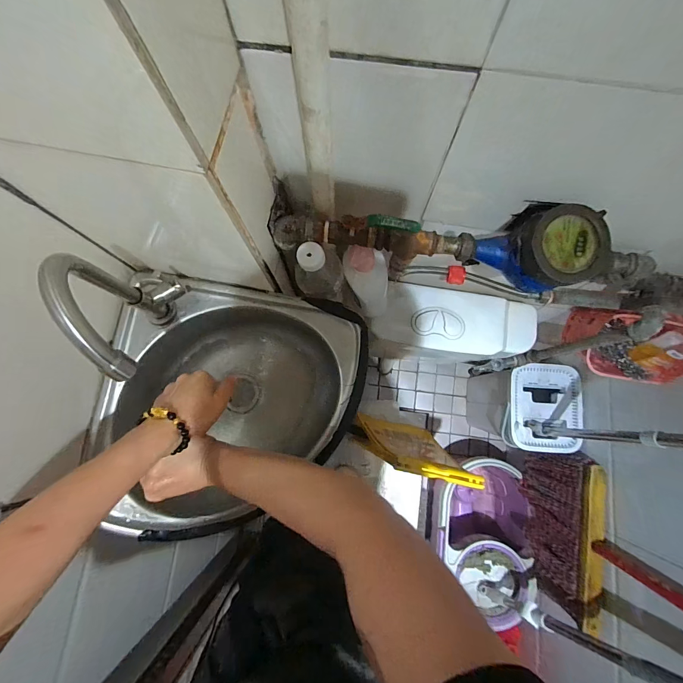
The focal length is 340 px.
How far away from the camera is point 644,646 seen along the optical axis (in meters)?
0.655

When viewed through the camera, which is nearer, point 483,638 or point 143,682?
point 483,638

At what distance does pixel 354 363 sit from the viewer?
0.478 metres

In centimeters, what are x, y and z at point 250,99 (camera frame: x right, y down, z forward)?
(-7.6, -20.2, 28.8)

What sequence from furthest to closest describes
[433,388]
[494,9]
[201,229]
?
[433,388] → [201,229] → [494,9]

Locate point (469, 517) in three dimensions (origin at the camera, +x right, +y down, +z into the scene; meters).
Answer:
(0.466, 0.641, 1.244)

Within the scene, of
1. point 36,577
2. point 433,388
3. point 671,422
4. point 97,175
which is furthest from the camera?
point 433,388

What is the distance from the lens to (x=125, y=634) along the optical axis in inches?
24.71

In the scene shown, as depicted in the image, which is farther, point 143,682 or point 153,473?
point 143,682

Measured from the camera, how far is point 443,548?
1016mm

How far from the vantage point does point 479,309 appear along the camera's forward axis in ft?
2.043

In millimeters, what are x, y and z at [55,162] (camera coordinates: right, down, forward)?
(-277, -173, 338)

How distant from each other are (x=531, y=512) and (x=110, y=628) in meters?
1.029

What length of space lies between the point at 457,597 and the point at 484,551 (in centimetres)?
93.7

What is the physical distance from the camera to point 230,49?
24.3 centimetres

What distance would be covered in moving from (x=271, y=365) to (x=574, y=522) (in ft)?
2.677

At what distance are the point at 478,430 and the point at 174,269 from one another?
123.3 cm

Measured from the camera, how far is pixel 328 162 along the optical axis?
320 millimetres

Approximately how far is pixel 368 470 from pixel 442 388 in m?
0.429

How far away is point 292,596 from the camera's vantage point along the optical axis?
43.0 cm

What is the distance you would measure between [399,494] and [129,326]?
1.134 meters

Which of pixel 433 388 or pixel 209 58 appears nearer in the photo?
pixel 209 58

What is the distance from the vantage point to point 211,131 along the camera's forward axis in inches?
9.54
